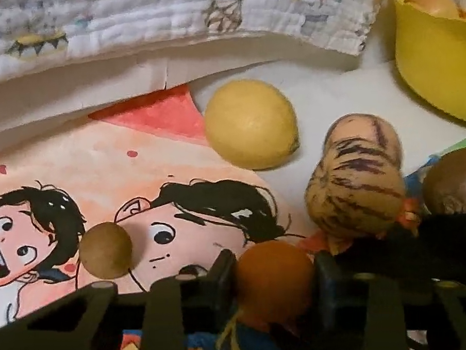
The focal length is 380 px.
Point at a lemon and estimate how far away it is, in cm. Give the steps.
Pixel: (251, 124)
Endpoints: (204, 129), (297, 121)
Span in pixels = sqrt((297 - 204)^2 + (129 - 121)^2) = 93 px
Actual span ≈ 5.7 cm
Distance from the camera = focal length * actual span / span in pixels = 380 * 5.7 / 93 = 23.3 cm
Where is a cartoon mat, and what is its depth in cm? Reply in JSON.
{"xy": [65, 182], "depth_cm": 21.7}
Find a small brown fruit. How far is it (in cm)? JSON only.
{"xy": [106, 250], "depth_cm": 16.3}
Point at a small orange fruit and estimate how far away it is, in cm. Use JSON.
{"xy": [273, 272], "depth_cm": 13.7}
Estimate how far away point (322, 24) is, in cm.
29.2
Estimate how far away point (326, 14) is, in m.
0.288
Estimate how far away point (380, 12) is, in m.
0.348
